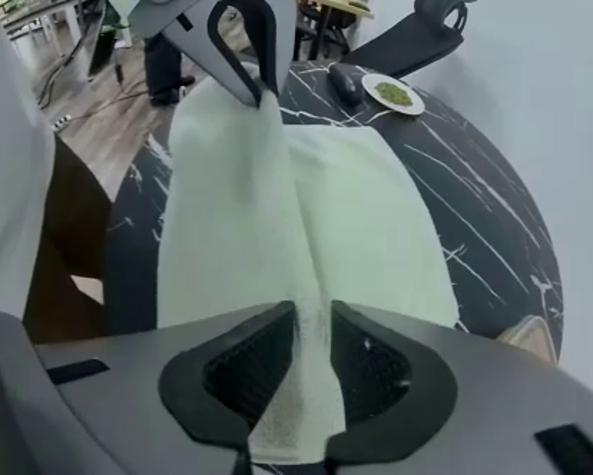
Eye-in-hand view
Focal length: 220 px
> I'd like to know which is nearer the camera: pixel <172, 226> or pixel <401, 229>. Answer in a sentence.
The nearer one is pixel <172, 226>.
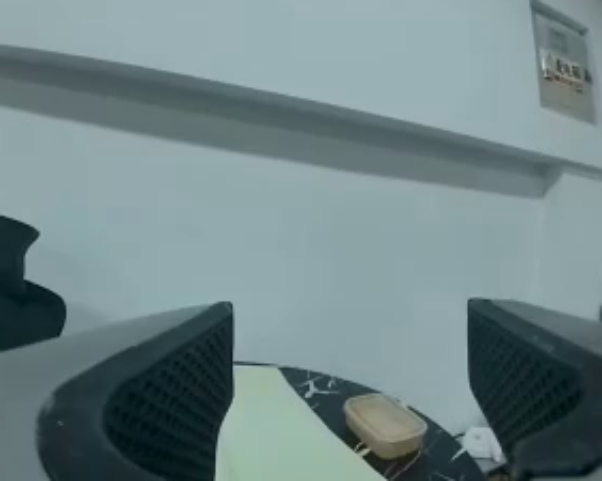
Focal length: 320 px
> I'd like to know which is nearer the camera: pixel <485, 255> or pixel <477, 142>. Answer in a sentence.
The nearer one is pixel <477, 142>.
